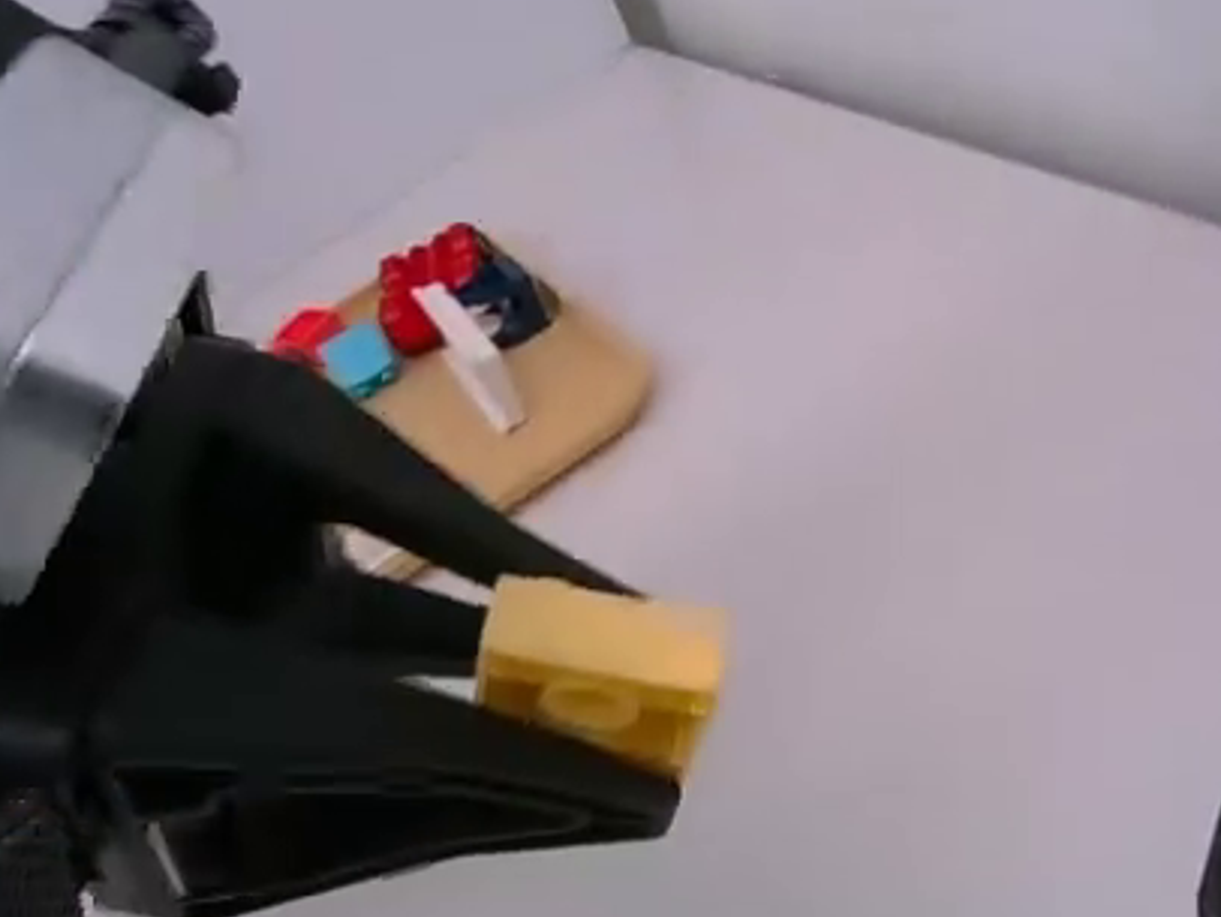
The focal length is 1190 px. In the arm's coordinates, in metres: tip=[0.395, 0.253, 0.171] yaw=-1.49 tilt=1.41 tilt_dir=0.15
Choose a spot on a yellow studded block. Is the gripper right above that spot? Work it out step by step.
Yellow studded block: pixel (618, 671)
Going straight down, the gripper lands: below the image
Error right in the image ~ -0.015 m
Error up in the image ~ 0.050 m
Image right, in the arm's axes = (cos(yaw), sin(yaw)) = (cos(-1.49), sin(-1.49)) = (0.081, -0.997)
Image up, in the arm's axes = (-sin(yaw), cos(yaw)) = (0.997, 0.081)
Move = error right * image right + error up * image up = -0.015 * (0.081, -0.997) + 0.050 * (0.997, 0.081) = (0.049, 0.019) m
New position = tip + move = (0.395, 0.253) + (0.049, 0.019) = (0.444, 0.272) m
Length of the move = sqrt(0.049**2 + 0.019**2) = 0.053 m
Lined up (within 0.02 m)? 0.053 >= 0.02, so no
